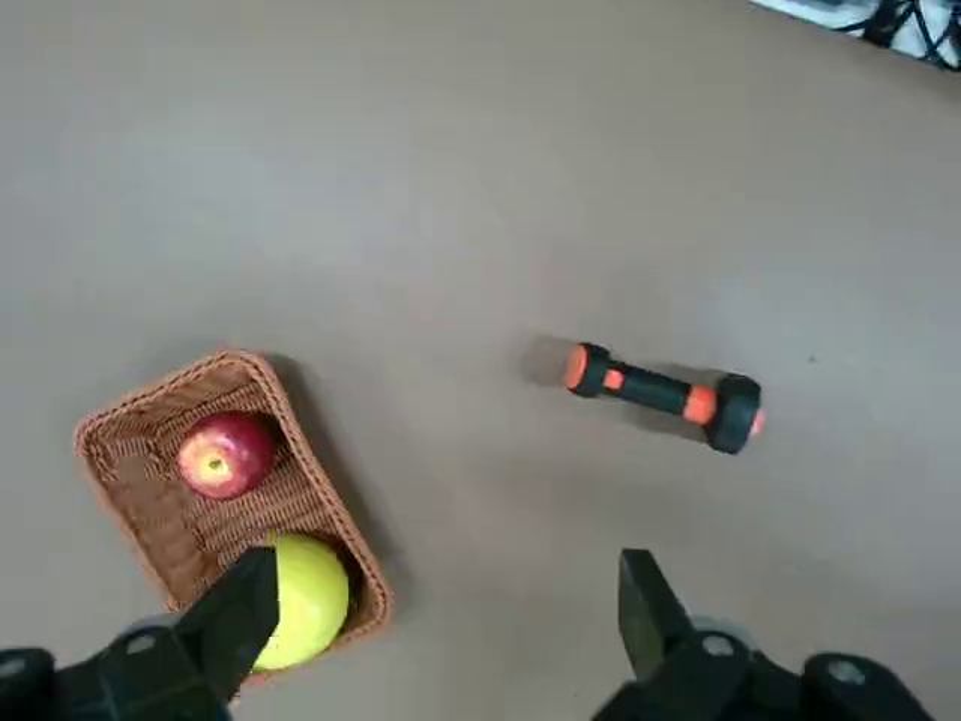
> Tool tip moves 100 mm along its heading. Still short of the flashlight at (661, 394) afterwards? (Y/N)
Y
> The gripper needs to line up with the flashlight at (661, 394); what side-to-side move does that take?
Probably 160 mm right.
